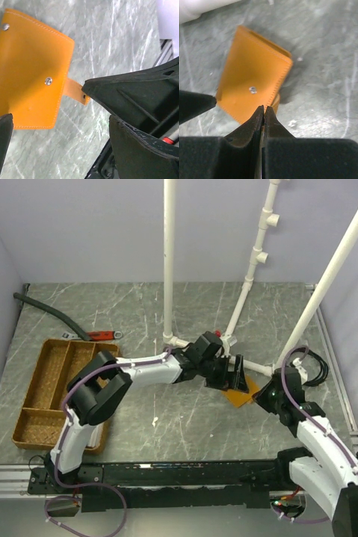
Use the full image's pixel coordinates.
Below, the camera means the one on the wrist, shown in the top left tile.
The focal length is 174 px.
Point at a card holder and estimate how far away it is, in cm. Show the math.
Position in the image: (29, 78)
Edge pixels: (31, 129), (52, 27)
Apparent size = √((52 - 31)² + (129 - 27)²) = 104 px
True size ≈ 10.8 cm
Depth = focal length · true size / apparent size = 174 · 10.8 / 104 = 18.1 cm
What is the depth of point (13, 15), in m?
0.149
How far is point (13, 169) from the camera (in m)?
0.195
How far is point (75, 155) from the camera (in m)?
0.274
